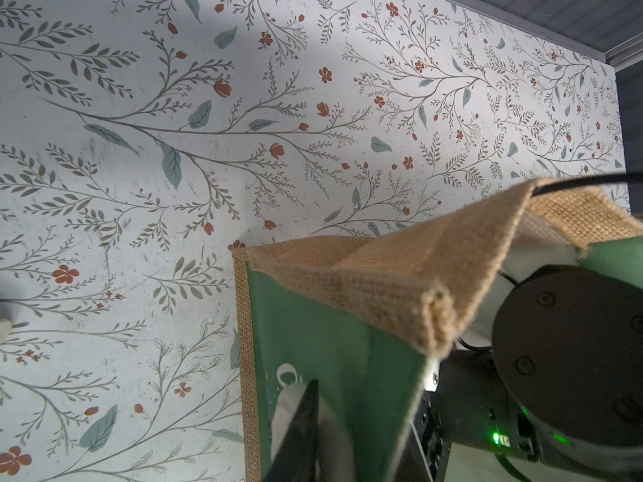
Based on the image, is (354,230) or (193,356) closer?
(193,356)

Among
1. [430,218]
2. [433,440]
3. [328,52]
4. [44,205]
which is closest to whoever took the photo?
[433,440]

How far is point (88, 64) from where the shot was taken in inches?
9.58

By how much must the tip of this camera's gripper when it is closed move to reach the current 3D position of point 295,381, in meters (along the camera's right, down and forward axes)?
(-0.019, 0.013, 0.035)

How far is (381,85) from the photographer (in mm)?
340

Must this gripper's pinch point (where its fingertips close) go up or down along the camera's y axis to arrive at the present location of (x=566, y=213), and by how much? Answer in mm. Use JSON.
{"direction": "up", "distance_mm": 61}

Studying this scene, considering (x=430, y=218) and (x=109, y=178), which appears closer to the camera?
(x=109, y=178)

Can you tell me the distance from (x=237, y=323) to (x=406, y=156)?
0.903 ft

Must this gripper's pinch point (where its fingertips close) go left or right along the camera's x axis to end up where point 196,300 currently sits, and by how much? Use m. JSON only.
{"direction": "left", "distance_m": 0.122}

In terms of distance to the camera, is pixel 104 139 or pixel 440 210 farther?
pixel 440 210

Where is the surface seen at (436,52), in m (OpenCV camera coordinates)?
(0.164, -0.252, 0.372)

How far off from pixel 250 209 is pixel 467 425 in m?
0.24

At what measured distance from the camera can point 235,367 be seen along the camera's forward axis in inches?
10.49

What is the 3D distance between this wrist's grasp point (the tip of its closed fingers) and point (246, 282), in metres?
0.19

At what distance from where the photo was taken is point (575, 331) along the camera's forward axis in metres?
0.09

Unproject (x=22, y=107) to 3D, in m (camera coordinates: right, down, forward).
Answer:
(-0.232, -0.098, 0.228)

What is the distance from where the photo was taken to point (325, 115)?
0.31m

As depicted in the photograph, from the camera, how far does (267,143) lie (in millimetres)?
288

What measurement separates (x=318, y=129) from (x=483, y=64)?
30.7 centimetres

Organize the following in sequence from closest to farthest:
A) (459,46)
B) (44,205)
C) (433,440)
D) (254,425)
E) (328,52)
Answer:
(433,440) < (44,205) < (254,425) < (328,52) < (459,46)

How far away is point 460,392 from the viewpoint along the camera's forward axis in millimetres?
162

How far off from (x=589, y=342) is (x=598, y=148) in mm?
657

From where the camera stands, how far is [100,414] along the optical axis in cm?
23.2

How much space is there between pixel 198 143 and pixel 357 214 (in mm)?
178

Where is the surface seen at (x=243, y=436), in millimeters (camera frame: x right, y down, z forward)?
(-74, 175, 265)

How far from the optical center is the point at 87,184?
238mm

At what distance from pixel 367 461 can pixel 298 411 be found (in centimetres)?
2.1
